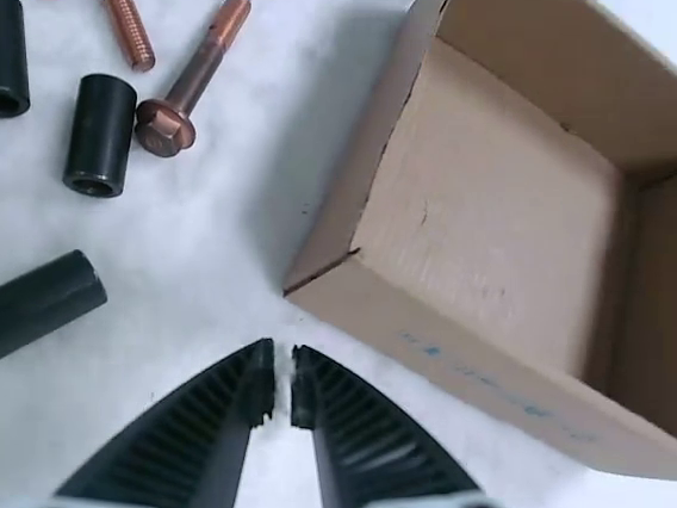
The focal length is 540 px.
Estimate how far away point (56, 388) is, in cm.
15.3
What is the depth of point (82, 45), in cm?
17.8
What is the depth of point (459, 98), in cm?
23.5
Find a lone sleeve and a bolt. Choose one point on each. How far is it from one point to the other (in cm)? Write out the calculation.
Lone sleeve: pixel (35, 305), depth ≈ 14.3 cm
Bolt: pixel (194, 72), depth ≈ 18.1 cm
Difference across the image ≈ 8.3 cm
Depth difference = 18.1 − 14.3 = 3.8 cm
Total distance = √(difference across the image² + depth difference²) = √(8.3² + 3.8²) = 9.1 cm
